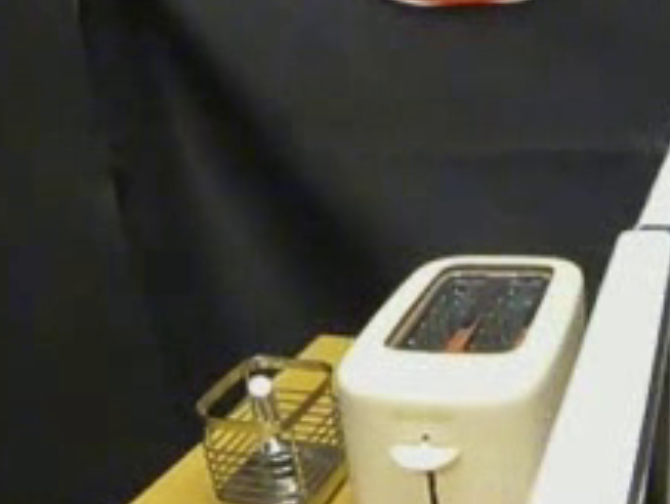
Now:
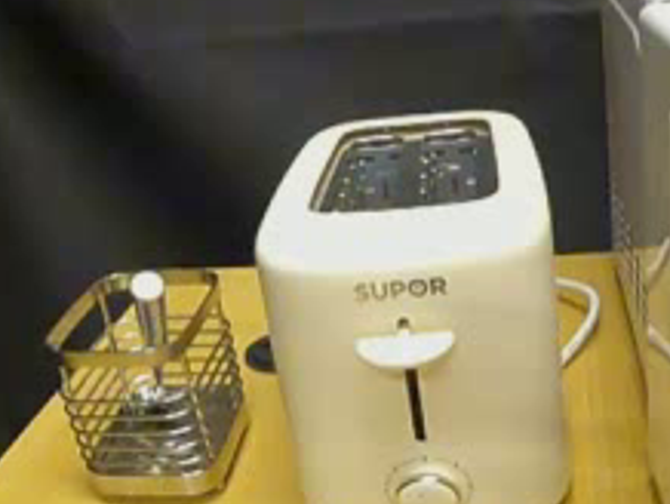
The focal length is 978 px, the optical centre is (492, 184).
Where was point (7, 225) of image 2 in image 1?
[209, 285]
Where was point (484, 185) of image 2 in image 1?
[523, 332]
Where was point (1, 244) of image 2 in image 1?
[203, 299]
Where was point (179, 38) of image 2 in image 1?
[353, 145]
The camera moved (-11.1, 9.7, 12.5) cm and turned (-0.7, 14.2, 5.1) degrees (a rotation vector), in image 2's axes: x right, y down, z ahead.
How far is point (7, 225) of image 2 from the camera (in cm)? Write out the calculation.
In image 1: (209, 285)
Lens distortion: too large to triangulate
Estimated depth ≈ 73.8 cm
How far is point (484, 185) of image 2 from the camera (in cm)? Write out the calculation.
In image 1: (523, 332)
Lens distortion: too large to triangulate
Estimated depth ≈ 40.6 cm
